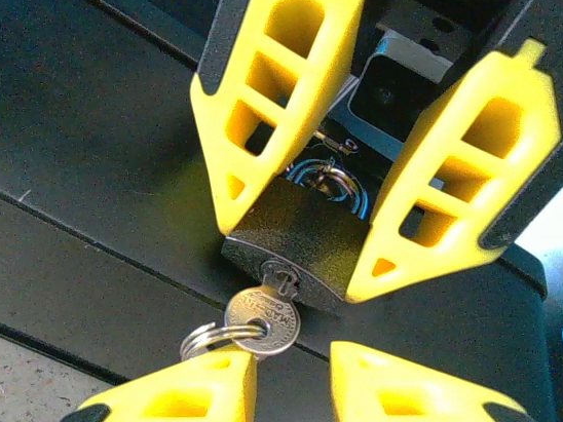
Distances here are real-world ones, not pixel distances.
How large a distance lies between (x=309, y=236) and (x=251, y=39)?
46mm

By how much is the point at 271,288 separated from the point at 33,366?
0.644 ft

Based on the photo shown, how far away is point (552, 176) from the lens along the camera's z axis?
0.074 meters

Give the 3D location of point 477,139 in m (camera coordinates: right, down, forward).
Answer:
(0.042, -0.015, 0.085)

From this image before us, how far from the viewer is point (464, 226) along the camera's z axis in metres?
0.082

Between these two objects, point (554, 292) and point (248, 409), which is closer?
point (248, 409)

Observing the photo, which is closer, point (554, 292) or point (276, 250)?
point (276, 250)

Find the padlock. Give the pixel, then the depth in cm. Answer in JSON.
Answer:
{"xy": [298, 240], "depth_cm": 9.7}

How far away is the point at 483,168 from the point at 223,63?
0.056 metres

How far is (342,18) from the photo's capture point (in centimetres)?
7.4

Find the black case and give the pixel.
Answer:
(80, 168)

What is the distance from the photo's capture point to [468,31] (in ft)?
0.348

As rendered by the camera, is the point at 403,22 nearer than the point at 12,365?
Yes

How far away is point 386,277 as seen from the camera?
3.60 inches

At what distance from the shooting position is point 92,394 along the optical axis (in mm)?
235

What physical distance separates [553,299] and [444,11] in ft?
1.742

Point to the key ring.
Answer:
(197, 342)

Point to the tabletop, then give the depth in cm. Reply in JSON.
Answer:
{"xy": [13, 397], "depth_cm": 20.9}

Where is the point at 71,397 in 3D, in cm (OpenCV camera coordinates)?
(-11.9, 10.6, 22.6)

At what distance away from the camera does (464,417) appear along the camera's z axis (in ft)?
0.193

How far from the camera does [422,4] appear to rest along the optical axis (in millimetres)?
107
